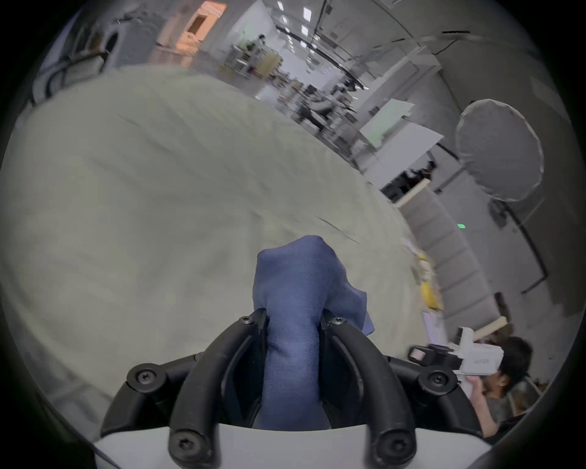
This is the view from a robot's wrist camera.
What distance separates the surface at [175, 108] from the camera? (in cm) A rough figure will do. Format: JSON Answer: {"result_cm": 30}
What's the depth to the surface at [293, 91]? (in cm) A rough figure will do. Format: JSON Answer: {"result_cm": 460}
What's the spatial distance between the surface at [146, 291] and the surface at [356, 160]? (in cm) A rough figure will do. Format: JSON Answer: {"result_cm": 468}
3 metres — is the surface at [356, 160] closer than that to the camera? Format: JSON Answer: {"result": false}
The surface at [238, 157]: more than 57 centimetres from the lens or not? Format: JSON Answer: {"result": false}
